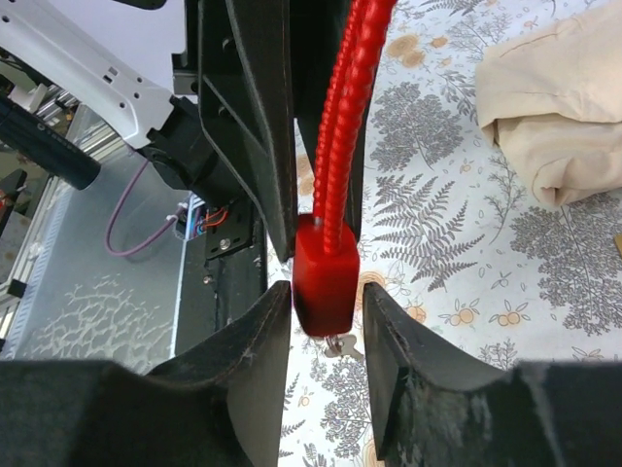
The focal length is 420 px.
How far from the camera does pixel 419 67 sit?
535mm

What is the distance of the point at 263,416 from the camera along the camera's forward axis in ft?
0.27

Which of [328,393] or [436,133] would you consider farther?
[436,133]

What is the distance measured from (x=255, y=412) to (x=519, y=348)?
0.974ft

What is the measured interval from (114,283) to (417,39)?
0.55 meters

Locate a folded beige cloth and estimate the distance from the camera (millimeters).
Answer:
(613, 87), 328 millimeters

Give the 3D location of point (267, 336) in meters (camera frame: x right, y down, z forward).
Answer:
(-0.010, 0.023, 0.094)

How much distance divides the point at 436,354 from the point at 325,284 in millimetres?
56

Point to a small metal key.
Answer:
(339, 343)

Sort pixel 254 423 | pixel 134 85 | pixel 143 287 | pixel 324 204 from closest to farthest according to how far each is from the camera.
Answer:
pixel 254 423 → pixel 324 204 → pixel 134 85 → pixel 143 287

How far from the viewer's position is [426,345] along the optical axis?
0.283 ft

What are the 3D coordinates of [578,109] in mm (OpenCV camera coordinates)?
(221, -102, 336)

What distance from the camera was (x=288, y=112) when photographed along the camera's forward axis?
0.14m

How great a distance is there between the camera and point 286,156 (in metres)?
0.14

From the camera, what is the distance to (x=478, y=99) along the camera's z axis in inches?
15.80

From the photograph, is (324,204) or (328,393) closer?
(324,204)

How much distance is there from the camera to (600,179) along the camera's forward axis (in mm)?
305

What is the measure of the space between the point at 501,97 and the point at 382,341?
0.35 m

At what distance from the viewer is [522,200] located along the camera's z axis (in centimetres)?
37.0
